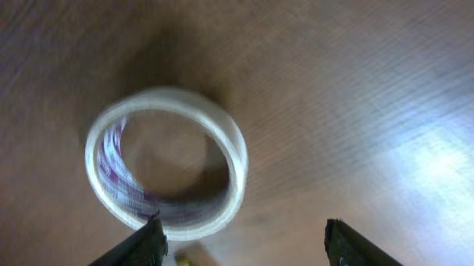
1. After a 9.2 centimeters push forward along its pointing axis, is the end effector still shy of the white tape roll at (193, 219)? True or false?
False
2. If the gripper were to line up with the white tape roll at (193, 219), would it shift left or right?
Left
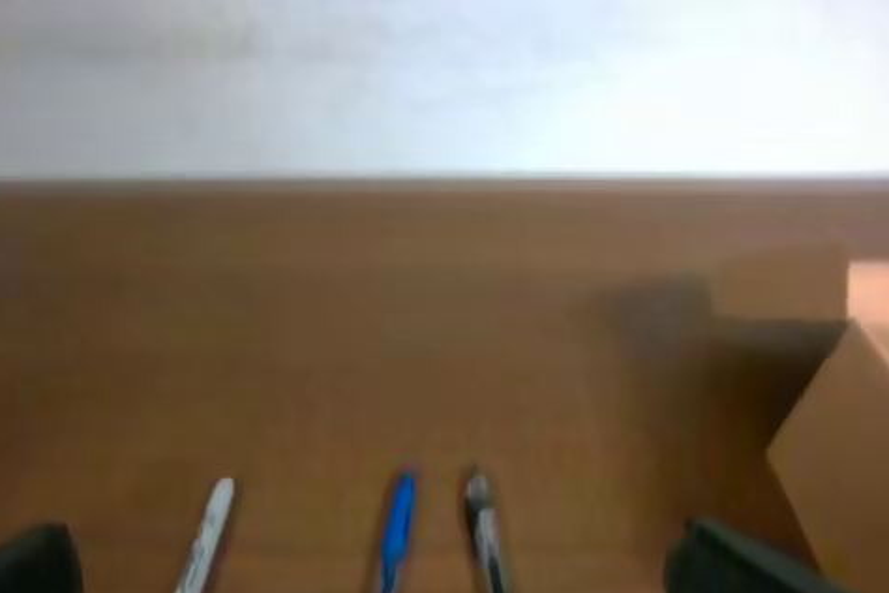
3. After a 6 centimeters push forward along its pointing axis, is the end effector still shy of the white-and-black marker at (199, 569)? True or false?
True
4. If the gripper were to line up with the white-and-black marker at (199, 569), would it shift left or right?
Left
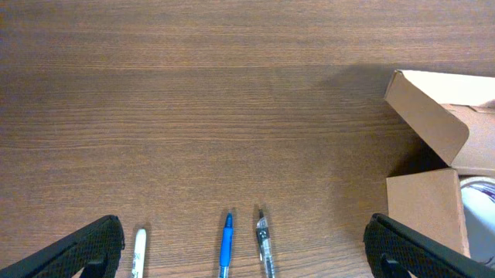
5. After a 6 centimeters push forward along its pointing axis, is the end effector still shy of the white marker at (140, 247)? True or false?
True
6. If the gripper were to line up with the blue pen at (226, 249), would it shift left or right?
Left
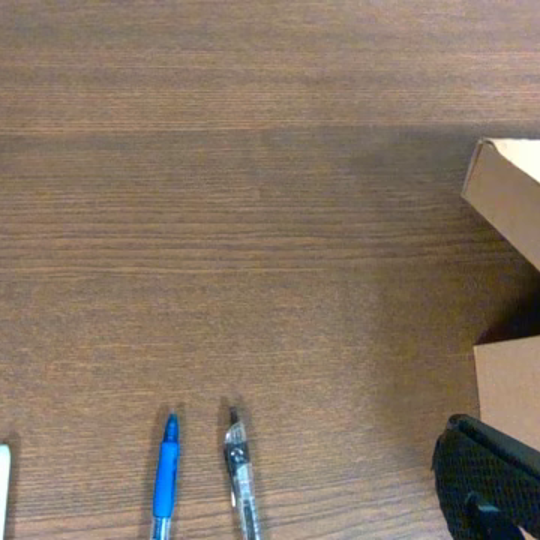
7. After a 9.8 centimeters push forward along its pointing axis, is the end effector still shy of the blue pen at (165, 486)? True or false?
True
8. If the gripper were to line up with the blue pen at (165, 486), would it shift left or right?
Left
